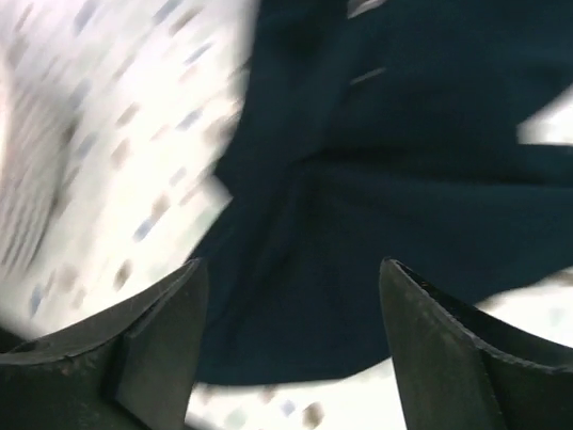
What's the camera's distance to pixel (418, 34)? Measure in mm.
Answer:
About 300mm from the camera.
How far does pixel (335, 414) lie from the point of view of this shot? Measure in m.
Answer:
0.318m or so.
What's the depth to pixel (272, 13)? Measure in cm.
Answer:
About 34.3cm from the camera.
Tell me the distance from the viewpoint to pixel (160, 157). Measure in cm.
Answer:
Estimated at 37.1cm.
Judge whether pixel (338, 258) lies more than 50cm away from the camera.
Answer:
No.
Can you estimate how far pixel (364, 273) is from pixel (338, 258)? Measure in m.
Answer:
0.022m or so.
